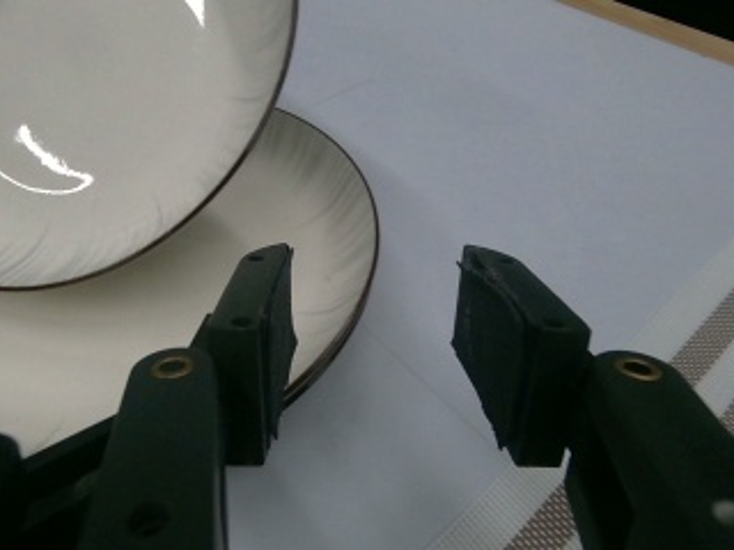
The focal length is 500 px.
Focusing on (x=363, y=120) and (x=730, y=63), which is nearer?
(x=363, y=120)

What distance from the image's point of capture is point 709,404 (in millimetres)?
185

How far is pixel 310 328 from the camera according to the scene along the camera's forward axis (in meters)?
0.171

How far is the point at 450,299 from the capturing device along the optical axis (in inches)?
8.32

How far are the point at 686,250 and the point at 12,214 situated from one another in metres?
0.288

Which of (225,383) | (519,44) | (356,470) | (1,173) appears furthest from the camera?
(519,44)

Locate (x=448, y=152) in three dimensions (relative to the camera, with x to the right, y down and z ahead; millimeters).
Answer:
(45, -68, 279)

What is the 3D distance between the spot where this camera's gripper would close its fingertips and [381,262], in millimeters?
112

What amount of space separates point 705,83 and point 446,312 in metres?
0.271

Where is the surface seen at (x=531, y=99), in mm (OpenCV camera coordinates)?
(102, -110, 318)

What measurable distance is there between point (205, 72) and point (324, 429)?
0.134 meters

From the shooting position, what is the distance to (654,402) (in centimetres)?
6.5

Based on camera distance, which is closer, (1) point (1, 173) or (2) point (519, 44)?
(1) point (1, 173)

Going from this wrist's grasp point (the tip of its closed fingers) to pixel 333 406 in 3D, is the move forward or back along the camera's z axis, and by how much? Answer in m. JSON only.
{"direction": "forward", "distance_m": 0.064}

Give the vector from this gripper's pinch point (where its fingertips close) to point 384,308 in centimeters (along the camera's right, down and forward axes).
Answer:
(0.5, 0.5, 9.4)

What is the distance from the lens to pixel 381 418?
0.574 ft

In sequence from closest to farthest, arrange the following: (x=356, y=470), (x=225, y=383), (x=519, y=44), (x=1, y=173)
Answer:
(x=225, y=383) < (x=356, y=470) < (x=1, y=173) < (x=519, y=44)

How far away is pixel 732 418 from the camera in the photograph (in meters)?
0.182

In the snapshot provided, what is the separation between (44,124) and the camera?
0.185m

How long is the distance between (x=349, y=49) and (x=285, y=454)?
0.290 m

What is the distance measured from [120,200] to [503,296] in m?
0.151

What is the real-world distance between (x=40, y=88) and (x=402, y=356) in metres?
0.175

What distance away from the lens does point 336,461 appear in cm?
16.4

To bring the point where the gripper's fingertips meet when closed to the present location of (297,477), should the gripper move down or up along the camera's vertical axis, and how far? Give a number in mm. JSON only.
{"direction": "down", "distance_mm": 57}

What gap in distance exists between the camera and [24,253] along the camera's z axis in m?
0.176

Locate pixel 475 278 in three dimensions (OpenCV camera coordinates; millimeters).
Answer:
(21, 1, 96)

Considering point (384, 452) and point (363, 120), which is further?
point (363, 120)
